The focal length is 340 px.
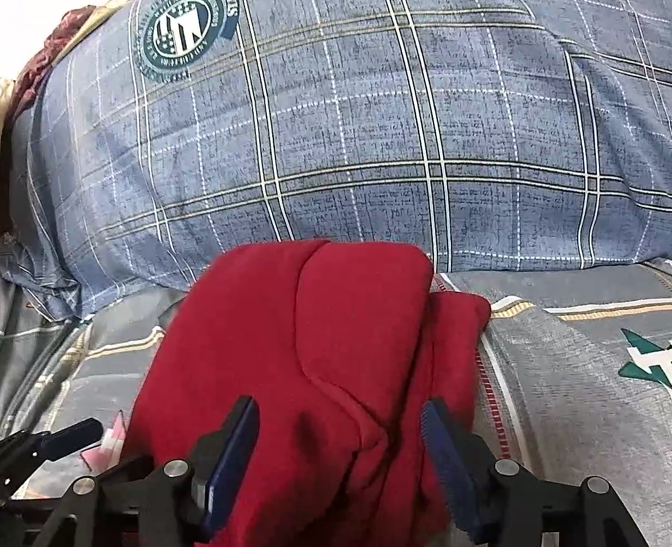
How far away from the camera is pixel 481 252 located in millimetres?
298

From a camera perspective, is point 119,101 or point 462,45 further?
point 119,101

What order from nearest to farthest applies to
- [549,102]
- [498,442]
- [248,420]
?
[248,420] → [498,442] → [549,102]

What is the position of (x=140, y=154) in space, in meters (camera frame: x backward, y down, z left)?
(-0.336, -0.150, 0.233)

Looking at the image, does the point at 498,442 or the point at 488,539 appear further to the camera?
the point at 498,442

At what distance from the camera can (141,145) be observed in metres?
0.332

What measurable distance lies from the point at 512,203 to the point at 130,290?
0.470 metres

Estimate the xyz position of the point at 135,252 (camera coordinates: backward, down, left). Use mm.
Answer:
(-377, -34, 259)

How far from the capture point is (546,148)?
240 millimetres

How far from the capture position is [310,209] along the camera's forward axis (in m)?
0.320

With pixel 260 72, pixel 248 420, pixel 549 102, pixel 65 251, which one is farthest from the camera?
pixel 65 251

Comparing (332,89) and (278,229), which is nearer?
(332,89)

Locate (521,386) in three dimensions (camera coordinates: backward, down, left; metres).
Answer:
(-0.173, 0.066, -0.114)

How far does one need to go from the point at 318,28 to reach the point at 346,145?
0.419ft

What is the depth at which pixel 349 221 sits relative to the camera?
31.9 cm

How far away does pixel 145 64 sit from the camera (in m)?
0.299

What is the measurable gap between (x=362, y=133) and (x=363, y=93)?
0.039 m

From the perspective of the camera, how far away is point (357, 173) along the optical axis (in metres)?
0.296

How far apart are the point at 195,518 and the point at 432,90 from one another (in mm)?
322

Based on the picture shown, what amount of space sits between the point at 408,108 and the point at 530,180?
4.95 inches

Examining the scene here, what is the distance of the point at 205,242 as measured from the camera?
0.357m

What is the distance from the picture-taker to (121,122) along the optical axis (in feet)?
1.075

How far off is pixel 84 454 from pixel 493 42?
0.490m
